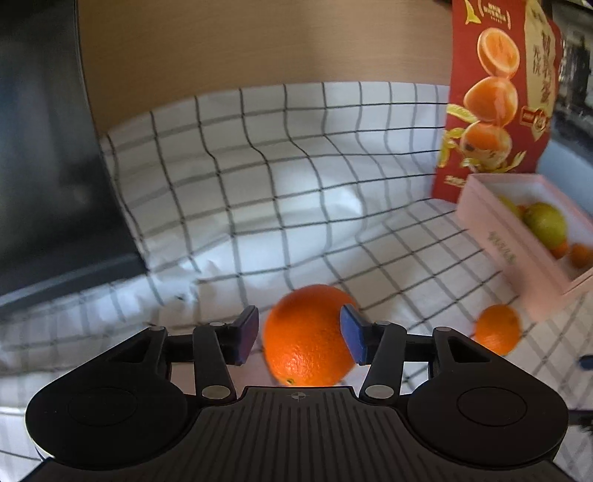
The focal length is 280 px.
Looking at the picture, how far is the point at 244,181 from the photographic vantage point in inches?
10.05

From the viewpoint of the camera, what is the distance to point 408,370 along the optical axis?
0.639ft

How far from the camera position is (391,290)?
25.8cm

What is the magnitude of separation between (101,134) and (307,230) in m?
0.232

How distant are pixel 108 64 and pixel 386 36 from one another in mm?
310

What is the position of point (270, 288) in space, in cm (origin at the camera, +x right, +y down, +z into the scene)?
(-2.6, 4.2, 26.3)

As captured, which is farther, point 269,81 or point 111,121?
point 269,81

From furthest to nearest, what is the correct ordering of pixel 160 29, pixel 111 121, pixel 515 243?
pixel 515 243 → pixel 111 121 → pixel 160 29

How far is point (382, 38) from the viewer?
25.7 cm

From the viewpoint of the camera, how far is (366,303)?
24.9 cm

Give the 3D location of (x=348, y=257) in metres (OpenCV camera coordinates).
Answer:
(0.055, 0.014, 0.295)

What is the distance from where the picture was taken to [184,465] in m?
0.036

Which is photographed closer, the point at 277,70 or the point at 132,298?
the point at 132,298

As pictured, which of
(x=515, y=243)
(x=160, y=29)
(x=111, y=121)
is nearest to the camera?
(x=160, y=29)

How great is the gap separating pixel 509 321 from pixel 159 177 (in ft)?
1.099

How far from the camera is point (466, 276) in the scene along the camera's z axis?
0.264m

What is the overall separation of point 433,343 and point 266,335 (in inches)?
4.23

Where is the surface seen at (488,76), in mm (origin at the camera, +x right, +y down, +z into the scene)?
(239, -209, 237)

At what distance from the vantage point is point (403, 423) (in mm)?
49

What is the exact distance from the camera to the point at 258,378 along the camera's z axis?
198 millimetres

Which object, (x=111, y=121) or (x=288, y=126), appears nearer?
(x=111, y=121)

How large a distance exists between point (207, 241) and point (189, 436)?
22.5 centimetres

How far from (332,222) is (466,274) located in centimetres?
16.2
